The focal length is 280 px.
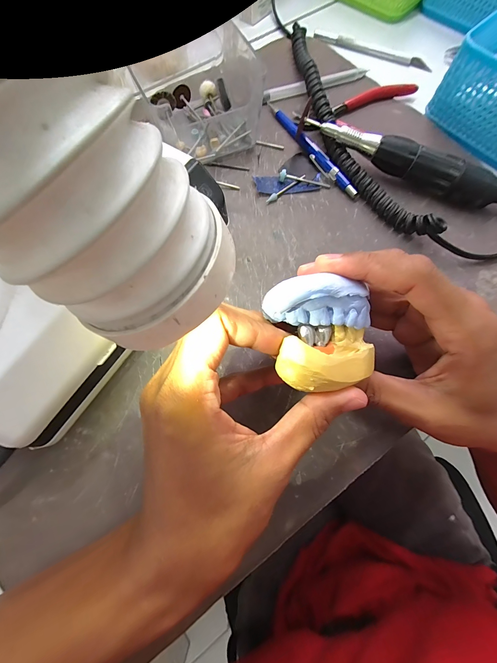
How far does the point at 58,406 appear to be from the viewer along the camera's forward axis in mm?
152

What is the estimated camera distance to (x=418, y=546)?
0.363 meters

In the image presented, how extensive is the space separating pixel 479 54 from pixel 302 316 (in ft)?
0.941

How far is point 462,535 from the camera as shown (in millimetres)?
354

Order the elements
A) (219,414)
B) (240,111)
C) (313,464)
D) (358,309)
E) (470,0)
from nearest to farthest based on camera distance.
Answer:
1. (219,414)
2. (358,309)
3. (313,464)
4. (240,111)
5. (470,0)

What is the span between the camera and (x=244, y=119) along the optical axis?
259 mm

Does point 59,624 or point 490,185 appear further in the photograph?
point 490,185

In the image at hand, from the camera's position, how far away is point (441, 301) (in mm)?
126

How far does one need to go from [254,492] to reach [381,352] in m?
0.142

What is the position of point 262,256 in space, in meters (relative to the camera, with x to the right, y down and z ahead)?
(0.012, -0.062, 0.234)

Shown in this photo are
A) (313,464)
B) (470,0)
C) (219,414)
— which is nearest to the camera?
(219,414)

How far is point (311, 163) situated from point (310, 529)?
45.2 cm

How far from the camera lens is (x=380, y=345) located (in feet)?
0.691

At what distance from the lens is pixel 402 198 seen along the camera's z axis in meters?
0.254

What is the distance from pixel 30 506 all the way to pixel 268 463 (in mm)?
160

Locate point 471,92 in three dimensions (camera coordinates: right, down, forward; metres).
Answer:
(0.196, -0.209, 0.245)

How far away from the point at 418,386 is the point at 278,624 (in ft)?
1.200

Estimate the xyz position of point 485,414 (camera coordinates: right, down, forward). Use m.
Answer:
(0.120, 0.042, 0.142)

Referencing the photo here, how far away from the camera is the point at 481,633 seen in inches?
8.72

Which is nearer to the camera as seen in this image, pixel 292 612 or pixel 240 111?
pixel 240 111

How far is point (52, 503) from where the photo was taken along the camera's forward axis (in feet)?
0.574

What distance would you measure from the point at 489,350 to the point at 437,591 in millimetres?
331

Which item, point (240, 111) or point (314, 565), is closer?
point (240, 111)
